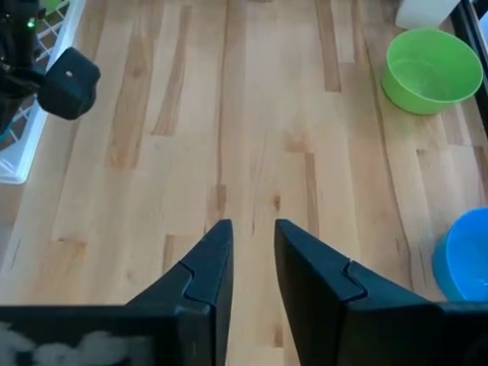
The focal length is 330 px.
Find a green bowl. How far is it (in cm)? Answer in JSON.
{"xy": [432, 74], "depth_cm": 45.9}
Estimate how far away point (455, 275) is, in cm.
35.8
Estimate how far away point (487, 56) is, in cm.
45.5
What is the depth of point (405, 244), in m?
0.373
